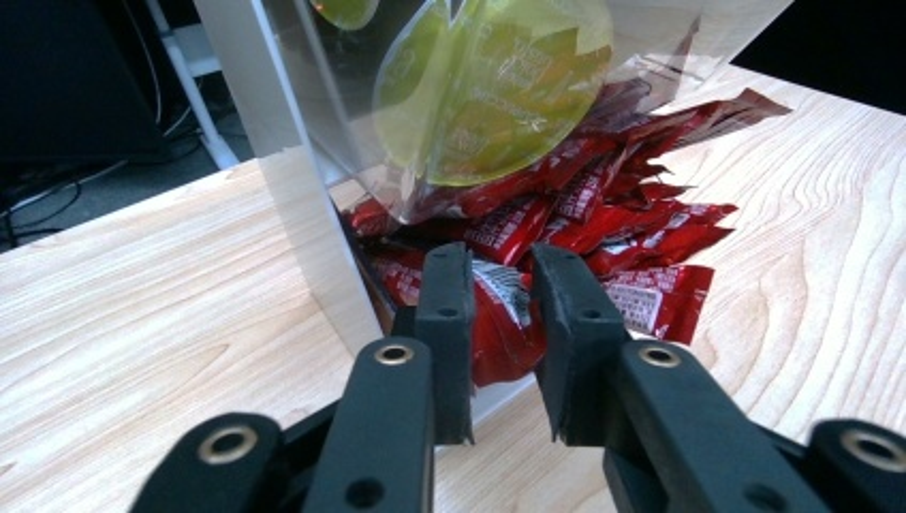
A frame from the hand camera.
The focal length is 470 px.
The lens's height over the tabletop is 0.204 metres.
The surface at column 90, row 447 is 0.000 metres above the tabletop.
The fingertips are 0.119 metres off the tabletop.
